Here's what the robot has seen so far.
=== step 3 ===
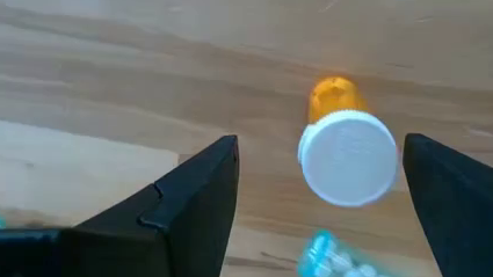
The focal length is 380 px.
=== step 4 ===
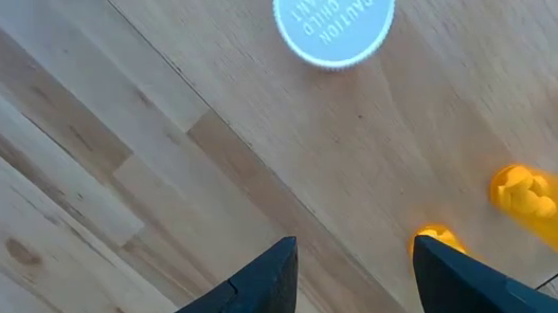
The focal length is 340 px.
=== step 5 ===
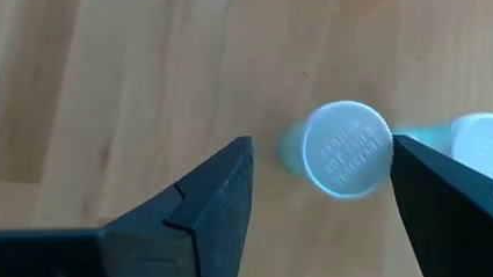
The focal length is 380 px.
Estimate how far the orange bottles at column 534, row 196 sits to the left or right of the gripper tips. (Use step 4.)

Right by 0.072 metres.

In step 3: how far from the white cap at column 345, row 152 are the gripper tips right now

0.006 metres.

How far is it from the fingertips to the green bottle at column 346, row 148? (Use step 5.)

0.009 metres.

